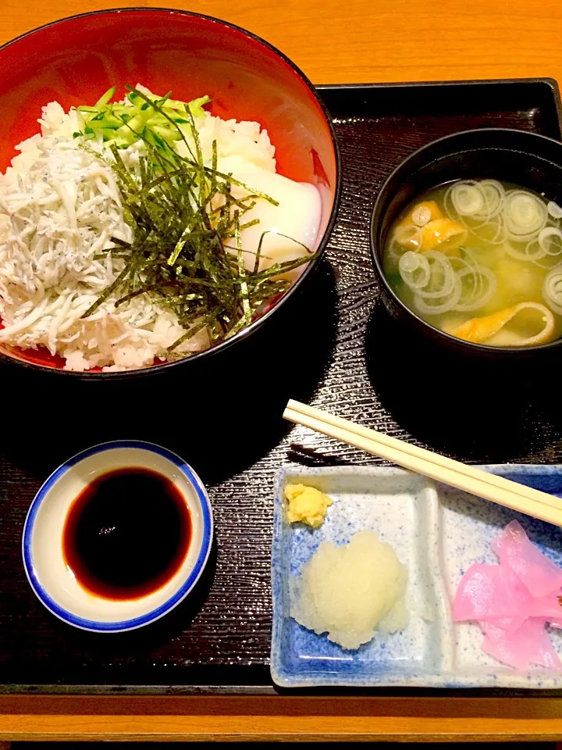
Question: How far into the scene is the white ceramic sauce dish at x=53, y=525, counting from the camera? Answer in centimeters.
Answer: 42.5 centimeters

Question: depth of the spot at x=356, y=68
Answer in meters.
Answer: 0.538 meters

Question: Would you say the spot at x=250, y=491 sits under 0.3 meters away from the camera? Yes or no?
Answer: no

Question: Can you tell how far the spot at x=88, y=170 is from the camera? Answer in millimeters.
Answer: 426 millimeters

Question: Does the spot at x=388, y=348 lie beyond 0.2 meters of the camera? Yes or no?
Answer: yes

